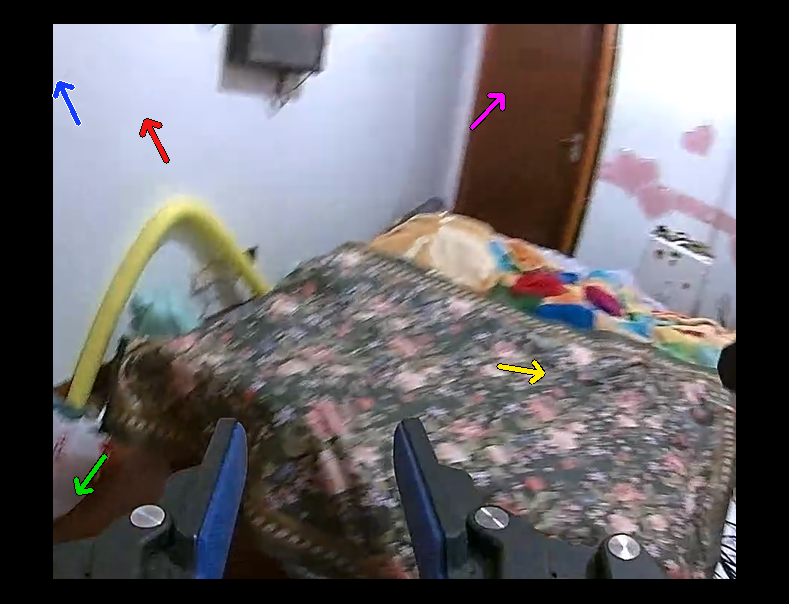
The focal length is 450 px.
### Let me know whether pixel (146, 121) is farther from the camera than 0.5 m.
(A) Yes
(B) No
A

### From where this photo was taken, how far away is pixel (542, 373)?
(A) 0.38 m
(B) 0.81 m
B

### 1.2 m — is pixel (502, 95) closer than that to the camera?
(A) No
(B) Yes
A

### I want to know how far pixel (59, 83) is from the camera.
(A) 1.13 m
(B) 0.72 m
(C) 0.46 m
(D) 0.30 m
B

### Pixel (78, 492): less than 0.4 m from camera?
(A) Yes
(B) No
B

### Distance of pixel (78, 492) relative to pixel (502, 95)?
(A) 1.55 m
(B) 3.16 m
B

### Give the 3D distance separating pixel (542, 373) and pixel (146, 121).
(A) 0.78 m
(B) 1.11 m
B

